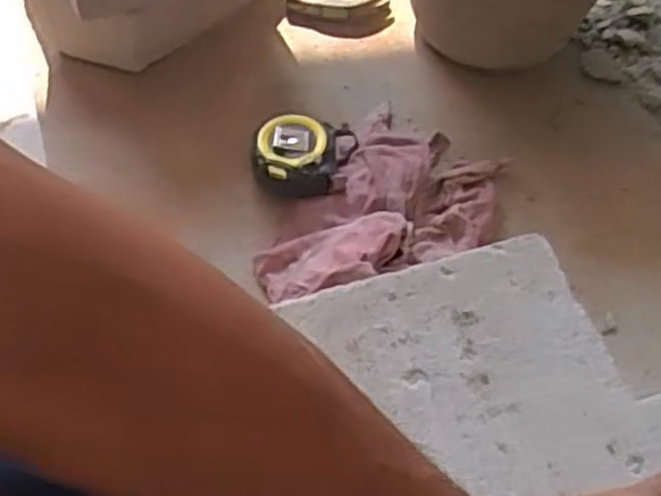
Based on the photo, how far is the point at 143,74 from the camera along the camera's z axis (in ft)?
2.659

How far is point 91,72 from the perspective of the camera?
794 millimetres

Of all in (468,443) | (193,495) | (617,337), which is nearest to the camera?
(193,495)

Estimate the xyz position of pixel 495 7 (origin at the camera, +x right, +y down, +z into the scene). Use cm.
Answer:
(13.5, -19.8, 67.7)

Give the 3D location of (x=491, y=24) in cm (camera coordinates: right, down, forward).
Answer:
(13.7, -19.1, 70.5)

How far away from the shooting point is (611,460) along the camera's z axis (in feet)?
1.505

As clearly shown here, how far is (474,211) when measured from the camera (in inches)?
27.35

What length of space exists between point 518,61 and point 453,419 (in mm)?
415

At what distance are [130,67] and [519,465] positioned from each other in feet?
1.682

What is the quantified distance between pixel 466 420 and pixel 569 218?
0.950 ft

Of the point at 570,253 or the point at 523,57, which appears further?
the point at 523,57

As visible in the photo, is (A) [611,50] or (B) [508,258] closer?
(B) [508,258]

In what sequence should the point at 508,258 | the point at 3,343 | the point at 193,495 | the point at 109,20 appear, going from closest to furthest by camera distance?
the point at 3,343
the point at 193,495
the point at 508,258
the point at 109,20

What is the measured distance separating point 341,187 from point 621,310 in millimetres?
244

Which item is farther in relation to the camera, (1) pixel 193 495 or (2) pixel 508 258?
(2) pixel 508 258

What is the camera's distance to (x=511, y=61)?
768 millimetres

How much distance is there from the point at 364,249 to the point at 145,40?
280 millimetres

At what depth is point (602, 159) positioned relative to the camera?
2.422 ft

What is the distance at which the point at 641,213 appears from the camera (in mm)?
709

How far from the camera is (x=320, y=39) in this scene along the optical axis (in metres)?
0.822

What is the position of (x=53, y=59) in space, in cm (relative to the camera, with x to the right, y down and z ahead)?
(-25.6, -17.5, 79.2)

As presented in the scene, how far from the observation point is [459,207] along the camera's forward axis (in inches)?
27.33

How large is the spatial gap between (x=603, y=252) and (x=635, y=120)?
15.6 centimetres
